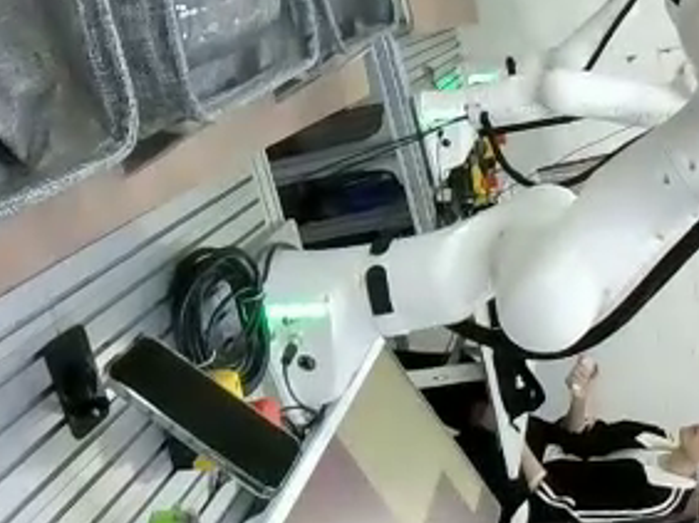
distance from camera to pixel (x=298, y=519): 94 cm.
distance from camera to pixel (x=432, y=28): 206 cm.
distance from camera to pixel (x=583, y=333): 92 cm.
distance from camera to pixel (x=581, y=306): 90 cm.
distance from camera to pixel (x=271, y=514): 91 cm.
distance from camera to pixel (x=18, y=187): 38 cm.
